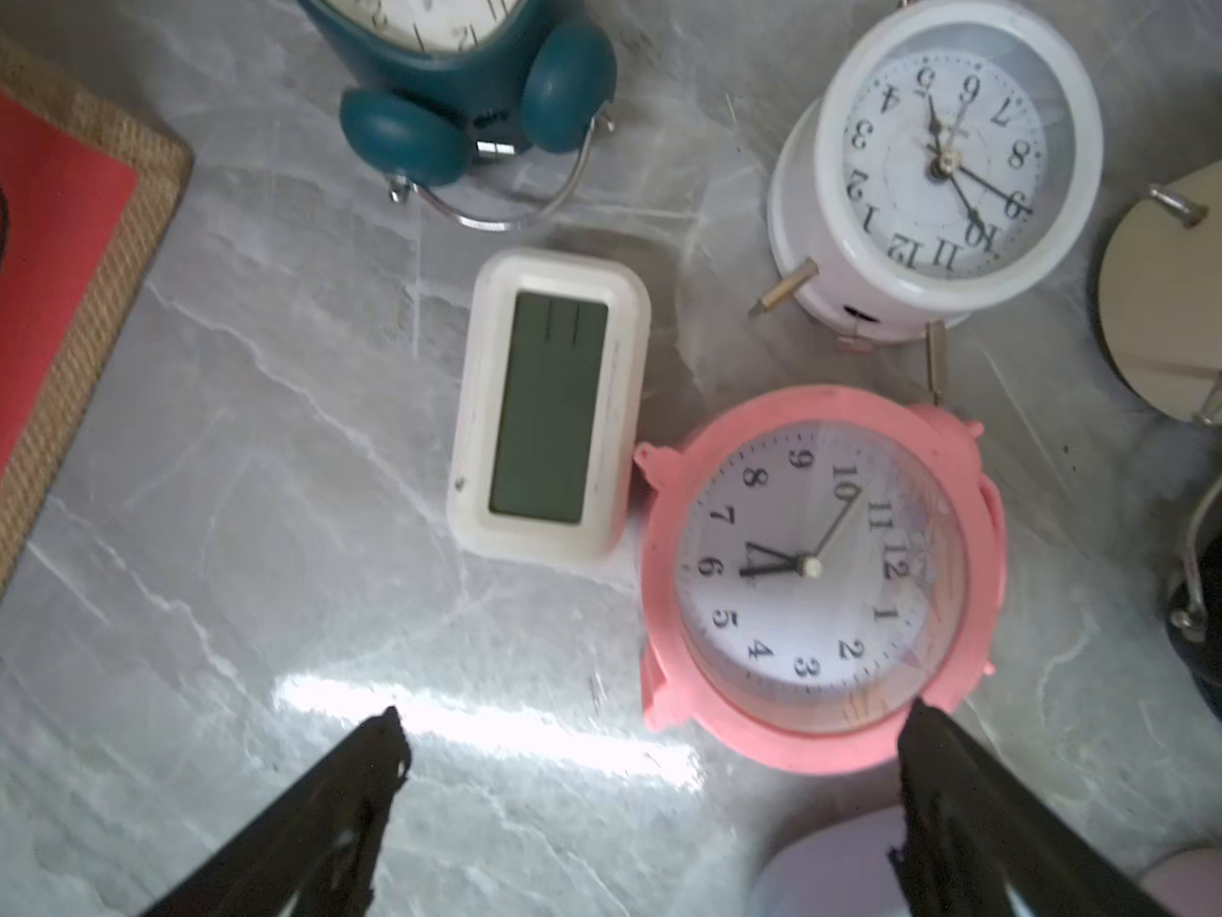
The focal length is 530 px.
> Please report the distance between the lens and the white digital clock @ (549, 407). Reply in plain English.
The white digital clock @ (549, 407) sits 0.161 meters from the camera.
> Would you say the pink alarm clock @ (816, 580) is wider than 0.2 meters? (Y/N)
N
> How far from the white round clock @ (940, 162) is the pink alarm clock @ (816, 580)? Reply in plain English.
From the pink alarm clock @ (816, 580) to the white round clock @ (940, 162) it is 0.120 meters.
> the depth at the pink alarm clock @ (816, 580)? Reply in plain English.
The estimated depth of the pink alarm clock @ (816, 580) from the camera is 0.166 meters.
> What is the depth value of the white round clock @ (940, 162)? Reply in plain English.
Along the camera's viewing axis, the white round clock @ (940, 162) is 0.152 meters out.
